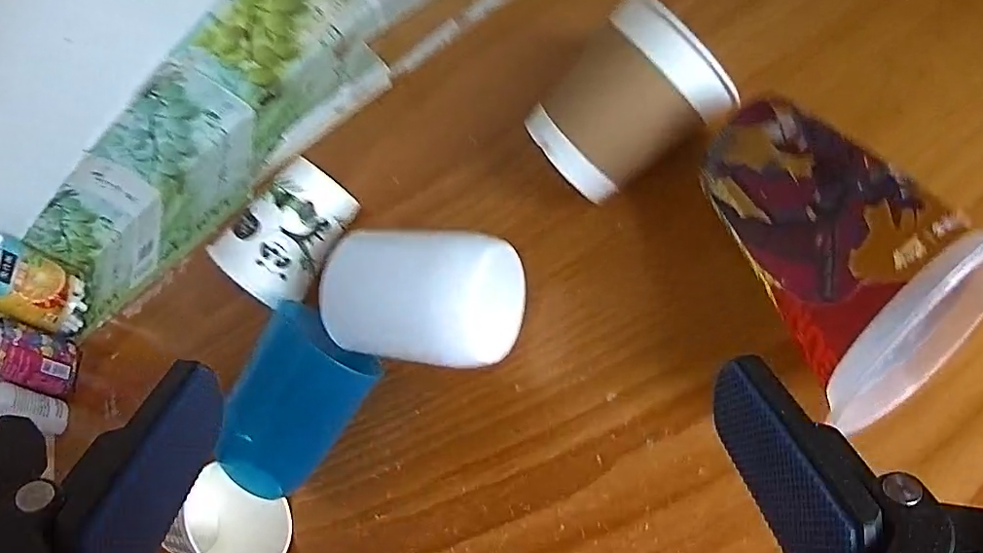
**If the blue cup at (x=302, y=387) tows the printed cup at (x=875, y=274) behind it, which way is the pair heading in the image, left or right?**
left

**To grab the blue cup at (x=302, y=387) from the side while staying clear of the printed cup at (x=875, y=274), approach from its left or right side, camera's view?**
left

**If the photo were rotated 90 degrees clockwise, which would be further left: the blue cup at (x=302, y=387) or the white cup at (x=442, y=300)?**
the blue cup

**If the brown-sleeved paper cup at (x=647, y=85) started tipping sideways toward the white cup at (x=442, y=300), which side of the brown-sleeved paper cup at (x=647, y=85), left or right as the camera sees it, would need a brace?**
left

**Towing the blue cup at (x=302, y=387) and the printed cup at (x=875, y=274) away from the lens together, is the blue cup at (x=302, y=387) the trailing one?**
no

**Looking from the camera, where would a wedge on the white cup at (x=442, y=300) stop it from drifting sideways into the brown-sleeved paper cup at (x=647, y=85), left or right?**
right

